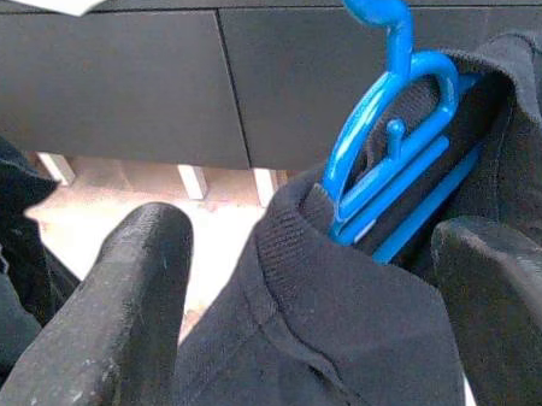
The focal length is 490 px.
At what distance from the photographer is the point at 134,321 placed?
2.54 inches

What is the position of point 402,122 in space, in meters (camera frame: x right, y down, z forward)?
(0.044, -0.027, 0.164)

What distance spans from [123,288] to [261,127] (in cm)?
82.3

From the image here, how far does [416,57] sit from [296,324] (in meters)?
0.09

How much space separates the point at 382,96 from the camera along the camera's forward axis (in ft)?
0.47

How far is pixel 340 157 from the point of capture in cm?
13.9

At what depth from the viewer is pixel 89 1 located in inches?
29.71

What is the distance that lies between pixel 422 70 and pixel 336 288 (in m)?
0.07

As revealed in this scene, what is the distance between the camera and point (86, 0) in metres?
0.75

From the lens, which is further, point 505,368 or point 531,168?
point 531,168

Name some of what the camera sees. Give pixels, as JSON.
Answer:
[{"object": "blue hanger", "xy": [404, 148]}]

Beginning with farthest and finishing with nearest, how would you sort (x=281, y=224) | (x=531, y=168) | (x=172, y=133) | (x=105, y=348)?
(x=172, y=133) → (x=531, y=168) → (x=281, y=224) → (x=105, y=348)

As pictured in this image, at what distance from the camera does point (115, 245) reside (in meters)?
0.08

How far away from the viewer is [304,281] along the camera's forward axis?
0.13 metres

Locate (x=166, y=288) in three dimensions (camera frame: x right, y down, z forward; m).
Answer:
(-0.017, 0.014, 0.080)

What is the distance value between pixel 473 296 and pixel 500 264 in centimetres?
1.2

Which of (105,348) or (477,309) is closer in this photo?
(105,348)

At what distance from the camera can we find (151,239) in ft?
0.27
